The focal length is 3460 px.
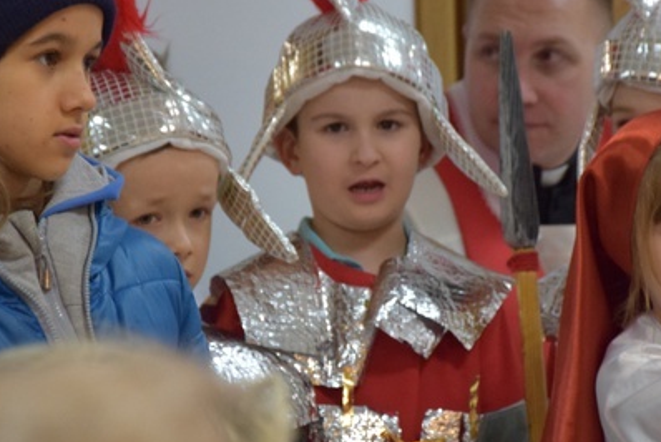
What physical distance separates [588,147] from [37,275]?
5.88 feet

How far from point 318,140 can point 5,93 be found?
140 centimetres

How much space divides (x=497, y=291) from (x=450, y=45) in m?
2.81

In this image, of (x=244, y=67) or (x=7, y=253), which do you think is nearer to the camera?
(x=7, y=253)

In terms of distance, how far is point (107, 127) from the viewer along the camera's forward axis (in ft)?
14.9

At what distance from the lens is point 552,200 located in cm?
616

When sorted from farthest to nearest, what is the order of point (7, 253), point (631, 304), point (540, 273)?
point (540, 273)
point (631, 304)
point (7, 253)

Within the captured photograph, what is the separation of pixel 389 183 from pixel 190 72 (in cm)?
230

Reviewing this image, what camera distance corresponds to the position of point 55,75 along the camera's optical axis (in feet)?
11.5

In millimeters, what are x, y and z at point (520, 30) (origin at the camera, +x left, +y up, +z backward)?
(-333, 333, -6040)

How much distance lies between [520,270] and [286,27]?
2.47 meters

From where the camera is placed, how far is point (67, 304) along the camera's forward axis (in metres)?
3.45

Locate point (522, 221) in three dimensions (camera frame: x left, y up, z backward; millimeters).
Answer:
(-267, -1, -4811)

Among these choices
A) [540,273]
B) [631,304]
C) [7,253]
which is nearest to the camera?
[7,253]

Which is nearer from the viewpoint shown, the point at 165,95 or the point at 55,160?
the point at 55,160

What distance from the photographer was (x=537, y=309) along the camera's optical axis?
14.9 feet

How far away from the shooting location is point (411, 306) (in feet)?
14.8

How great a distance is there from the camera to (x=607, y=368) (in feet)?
13.3

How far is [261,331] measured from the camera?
4503 mm

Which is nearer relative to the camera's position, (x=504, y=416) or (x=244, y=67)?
(x=504, y=416)

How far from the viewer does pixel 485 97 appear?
5.99m

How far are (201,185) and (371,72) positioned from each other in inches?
13.0

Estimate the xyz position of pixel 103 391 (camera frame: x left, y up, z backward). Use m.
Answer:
(0.07, -0.05, -1.01)
